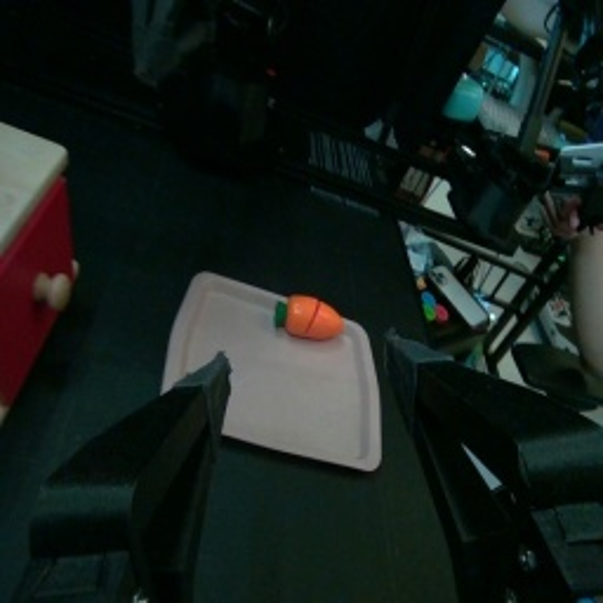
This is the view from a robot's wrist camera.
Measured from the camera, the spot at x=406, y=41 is 81.1cm away.
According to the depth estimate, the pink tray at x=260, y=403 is 38.4cm from the camera.
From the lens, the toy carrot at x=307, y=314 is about 43.7cm away.
